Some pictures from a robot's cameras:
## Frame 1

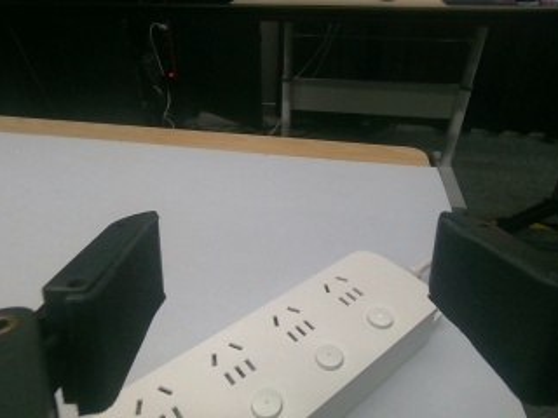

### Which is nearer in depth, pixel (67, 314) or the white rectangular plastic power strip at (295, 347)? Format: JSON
{"result": "pixel (67, 314)"}

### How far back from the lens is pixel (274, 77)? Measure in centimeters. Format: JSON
{"result_cm": 215.7}

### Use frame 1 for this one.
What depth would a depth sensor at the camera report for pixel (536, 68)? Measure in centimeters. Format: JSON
{"result_cm": 211.9}

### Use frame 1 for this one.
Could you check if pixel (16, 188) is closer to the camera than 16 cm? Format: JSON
{"result": false}

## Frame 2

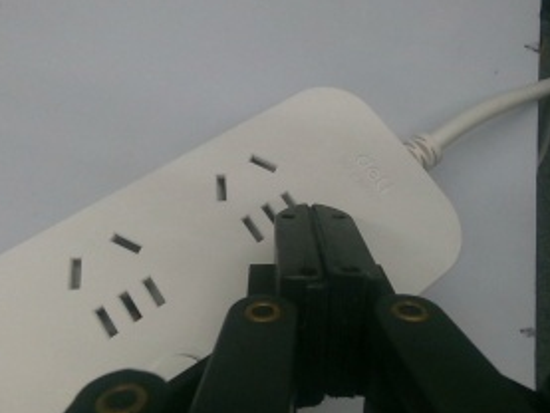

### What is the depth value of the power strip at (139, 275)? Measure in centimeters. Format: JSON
{"result_cm": 10.7}

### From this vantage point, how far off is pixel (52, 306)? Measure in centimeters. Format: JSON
{"result_cm": 10.2}

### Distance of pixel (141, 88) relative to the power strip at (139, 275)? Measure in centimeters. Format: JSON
{"result_cm": 8.4}

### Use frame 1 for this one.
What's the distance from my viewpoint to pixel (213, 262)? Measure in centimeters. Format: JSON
{"result_cm": 30.5}

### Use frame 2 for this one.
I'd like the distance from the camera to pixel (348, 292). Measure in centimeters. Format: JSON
{"result_cm": 7.5}

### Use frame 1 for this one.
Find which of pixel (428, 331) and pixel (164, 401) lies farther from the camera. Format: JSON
{"result": "pixel (428, 331)"}

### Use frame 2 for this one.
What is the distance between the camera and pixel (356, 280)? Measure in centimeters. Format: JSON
{"result_cm": 7.5}

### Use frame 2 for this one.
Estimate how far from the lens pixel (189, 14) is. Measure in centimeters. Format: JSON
{"result_cm": 17.8}

